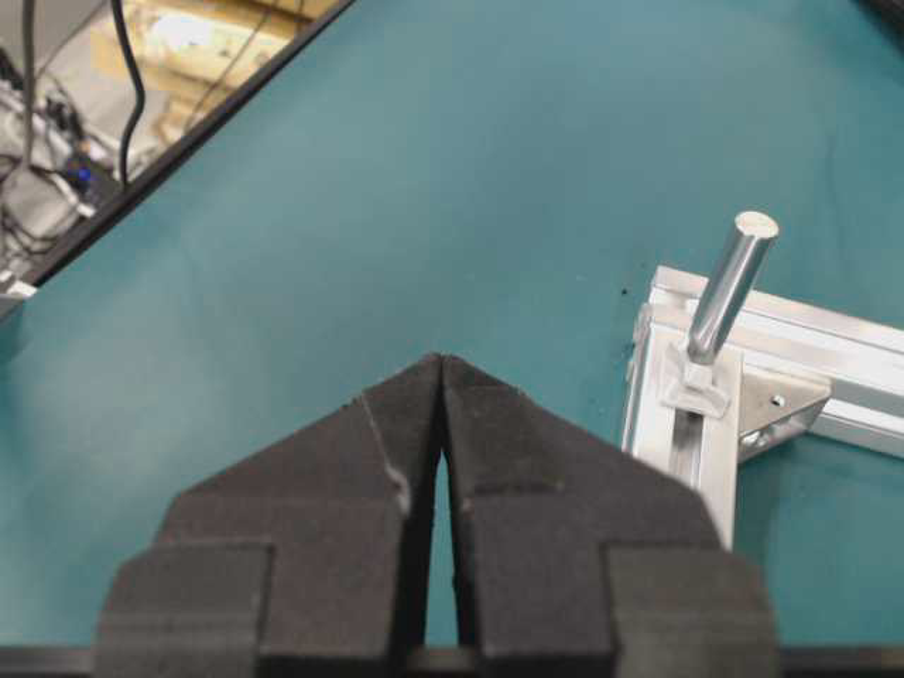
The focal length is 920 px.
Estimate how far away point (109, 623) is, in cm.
7.0
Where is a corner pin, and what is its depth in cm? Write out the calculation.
Location: (733, 286)
Opposite edges: (709, 278), (746, 296)
Apparent size = sqrt((746 - 709)^2 + (296 - 278)^2) = 41 px
Physical size: about 1.1 cm
Distance from the camera = focal length * physical size / apparent size = 920 * 1.1 / 41 = 24.7 cm
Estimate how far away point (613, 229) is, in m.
0.362
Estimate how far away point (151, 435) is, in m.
0.271
